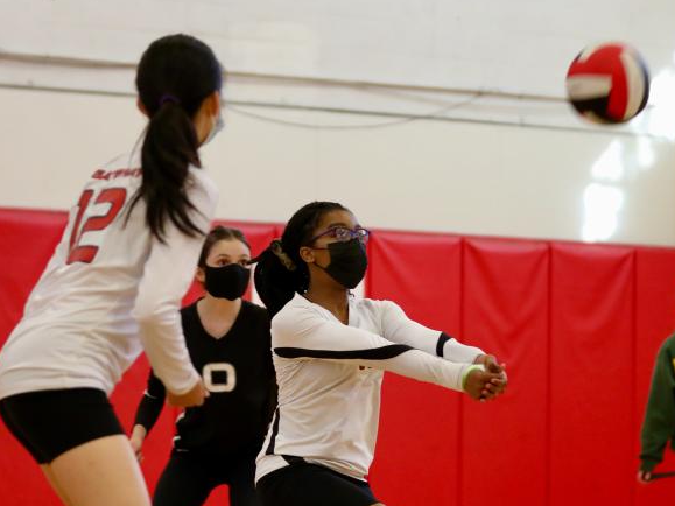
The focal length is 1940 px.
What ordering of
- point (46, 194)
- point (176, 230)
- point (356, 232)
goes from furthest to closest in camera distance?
point (46, 194) → point (356, 232) → point (176, 230)

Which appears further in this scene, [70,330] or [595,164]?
[595,164]

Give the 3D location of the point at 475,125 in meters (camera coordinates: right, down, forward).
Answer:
(1.11, -1.03, 15.76)

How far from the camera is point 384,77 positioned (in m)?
15.5

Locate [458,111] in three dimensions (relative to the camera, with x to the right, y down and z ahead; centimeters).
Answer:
(97, -114, 1572)

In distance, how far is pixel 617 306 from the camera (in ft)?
52.4

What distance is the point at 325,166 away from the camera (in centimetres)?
1515

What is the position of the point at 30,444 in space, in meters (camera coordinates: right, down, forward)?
(-0.71, 0.44, 4.49)

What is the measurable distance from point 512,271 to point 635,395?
1.57 m

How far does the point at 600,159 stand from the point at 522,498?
292 cm

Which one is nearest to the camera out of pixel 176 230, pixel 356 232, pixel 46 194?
pixel 176 230

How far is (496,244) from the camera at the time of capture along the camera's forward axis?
15555 millimetres

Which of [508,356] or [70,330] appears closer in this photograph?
[70,330]

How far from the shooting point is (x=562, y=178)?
1605 cm

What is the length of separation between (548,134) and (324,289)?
10.3 metres

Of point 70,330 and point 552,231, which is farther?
point 552,231

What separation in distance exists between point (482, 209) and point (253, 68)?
2.23 meters

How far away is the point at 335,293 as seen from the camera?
5.94 m

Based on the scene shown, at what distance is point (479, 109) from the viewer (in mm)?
15788

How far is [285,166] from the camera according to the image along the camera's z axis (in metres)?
15.0

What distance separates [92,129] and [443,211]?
117 inches

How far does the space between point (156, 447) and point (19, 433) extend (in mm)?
9892

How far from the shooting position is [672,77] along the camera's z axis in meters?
16.6
